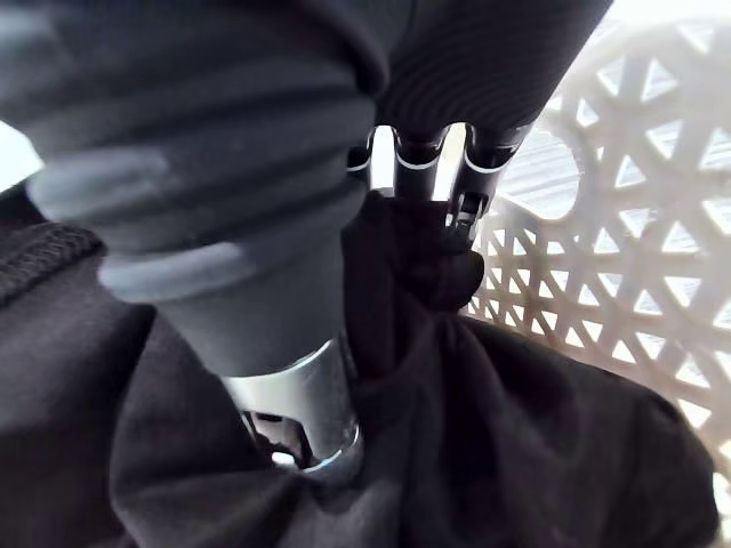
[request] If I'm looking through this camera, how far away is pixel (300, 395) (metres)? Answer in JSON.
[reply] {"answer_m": 0.069}
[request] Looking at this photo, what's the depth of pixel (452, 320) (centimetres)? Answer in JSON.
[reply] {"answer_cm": 13.0}
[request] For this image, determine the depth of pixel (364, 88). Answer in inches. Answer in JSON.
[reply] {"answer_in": 2.4}
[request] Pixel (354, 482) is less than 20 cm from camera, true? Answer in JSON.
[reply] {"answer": true}
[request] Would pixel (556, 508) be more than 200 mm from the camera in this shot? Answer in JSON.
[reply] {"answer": false}
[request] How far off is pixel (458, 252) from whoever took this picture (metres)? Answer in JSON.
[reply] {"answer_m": 0.147}
